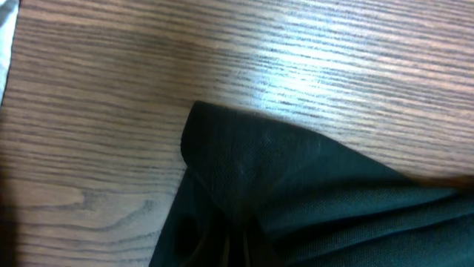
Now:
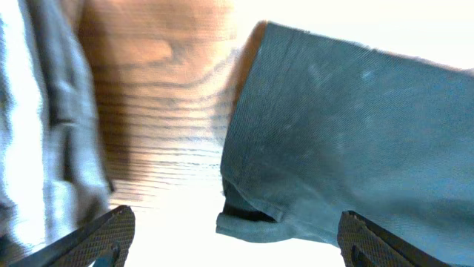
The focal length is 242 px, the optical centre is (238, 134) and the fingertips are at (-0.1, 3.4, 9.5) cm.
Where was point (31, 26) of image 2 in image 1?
out of view
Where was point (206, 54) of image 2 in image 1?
[119, 204]
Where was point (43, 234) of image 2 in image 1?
out of view
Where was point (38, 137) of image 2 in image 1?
out of view
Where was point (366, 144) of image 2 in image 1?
out of view
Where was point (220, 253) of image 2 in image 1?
out of view
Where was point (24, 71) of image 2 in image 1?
out of view
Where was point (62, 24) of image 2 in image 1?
out of view
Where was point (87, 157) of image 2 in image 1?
out of view
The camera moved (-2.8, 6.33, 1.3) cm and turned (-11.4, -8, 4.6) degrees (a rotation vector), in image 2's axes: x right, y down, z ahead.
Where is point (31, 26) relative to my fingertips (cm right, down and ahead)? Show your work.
Match in image 1: out of view, so can't triangulate
Depth ≈ 9.6 cm
Right of the camera = (x - centre x) · depth / focal length = (31 - 238) · 9.6 / 242 = -8.2 cm
Down from the camera = (y - centre y) · depth / focal length = (26 - 134) · 9.6 / 242 = -4.3 cm
From the fingertips = (right, down, depth) - fingertips = (-8.2, -4.3, 9.6) - (-0.1, 3.4, 9.5) = (-8.1, -7.7, 0.1) cm
Would the fingertips close on that exact spot? no
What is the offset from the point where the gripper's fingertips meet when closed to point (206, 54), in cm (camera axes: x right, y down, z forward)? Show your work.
Match in image 1: (119, 204)
Lens distortion: small
Without the rotation = (119, 204) rotated by (11.4, 8, -4.6) degrees = (166, 159)
Disparity in y = 159 - 54 = 105 px
Pixels from centre = 159 - 134 = 25 px
Depth = (focal length · move down - pixels from centre · move ahead) / disparity = (242 · 6.33 - 25 · 1.3) / 105 = (1531.86 - 32.5) / 105 = 1499.36 / 105 = 14.3 cm
Right of the camera = (x - centre x) · depth / focal length = (206 - 238) · 14.3 / 242 = -1.9 cm
Down from the camera = (y - centre y) · depth / focal length = (54 - 134) · 14.3 / 242 = -4.7 cm
From the fingertips = (right, down, depth) - fingertips = (-1.9, -4.7, 14.3) - (-0.1, 3.4, 9.5) = (-1.8, -8.1, 4.8) cm
Would the fingertips close on that exact spot? no
